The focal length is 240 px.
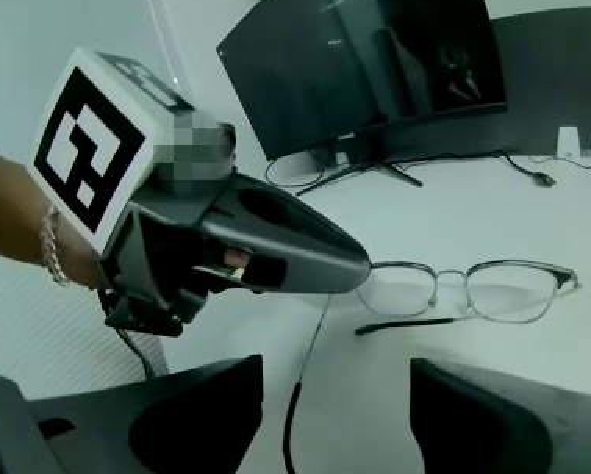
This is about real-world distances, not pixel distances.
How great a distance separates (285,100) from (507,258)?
57.4cm

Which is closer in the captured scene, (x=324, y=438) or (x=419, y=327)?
(x=324, y=438)

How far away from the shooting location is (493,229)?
20.4 centimetres

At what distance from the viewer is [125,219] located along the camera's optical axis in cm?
9.5

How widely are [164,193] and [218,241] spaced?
35 mm

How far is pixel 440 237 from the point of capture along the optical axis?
235 millimetres

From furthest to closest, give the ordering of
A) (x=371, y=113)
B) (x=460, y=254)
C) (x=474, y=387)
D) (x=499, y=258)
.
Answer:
1. (x=371, y=113)
2. (x=460, y=254)
3. (x=499, y=258)
4. (x=474, y=387)

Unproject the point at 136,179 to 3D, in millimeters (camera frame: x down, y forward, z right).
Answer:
(-24, 91, -66)

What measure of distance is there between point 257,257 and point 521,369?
0.17m

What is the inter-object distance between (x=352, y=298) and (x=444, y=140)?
43.4 cm

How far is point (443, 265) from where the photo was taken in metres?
0.20

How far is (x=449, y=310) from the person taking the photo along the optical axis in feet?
0.50

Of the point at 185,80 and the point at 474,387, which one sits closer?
the point at 474,387

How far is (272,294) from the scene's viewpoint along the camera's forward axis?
0.890ft

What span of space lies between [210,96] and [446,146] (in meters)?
0.82

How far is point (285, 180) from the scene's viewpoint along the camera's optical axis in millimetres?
851

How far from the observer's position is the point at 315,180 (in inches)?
27.14

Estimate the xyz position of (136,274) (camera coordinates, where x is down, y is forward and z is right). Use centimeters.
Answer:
(1.8, 10.7, -7.8)

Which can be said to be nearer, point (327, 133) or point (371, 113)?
point (371, 113)

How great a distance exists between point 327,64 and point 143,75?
0.43 metres

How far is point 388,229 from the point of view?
0.981 ft

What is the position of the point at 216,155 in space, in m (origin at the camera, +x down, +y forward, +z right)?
(-0.047, 0.135, -0.047)

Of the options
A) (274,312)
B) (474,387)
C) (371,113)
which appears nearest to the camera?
(474,387)
